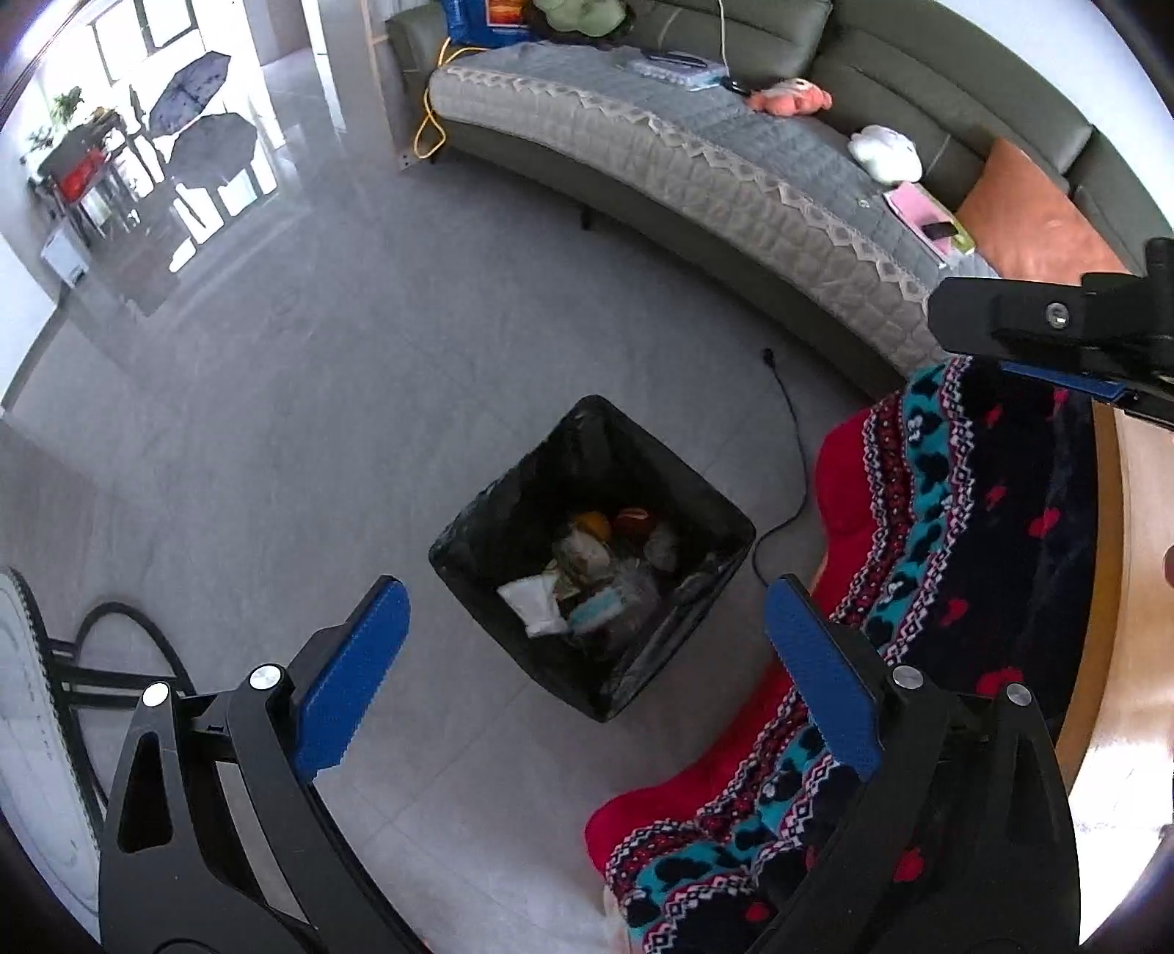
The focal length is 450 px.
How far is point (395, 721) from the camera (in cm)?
63.3
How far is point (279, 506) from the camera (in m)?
0.767
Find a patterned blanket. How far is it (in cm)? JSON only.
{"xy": [955, 568], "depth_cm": 35.2}
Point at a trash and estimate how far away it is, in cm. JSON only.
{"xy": [532, 594], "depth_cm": 69.3}
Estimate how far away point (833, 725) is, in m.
0.070
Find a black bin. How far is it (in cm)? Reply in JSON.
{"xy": [596, 461], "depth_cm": 66.4}
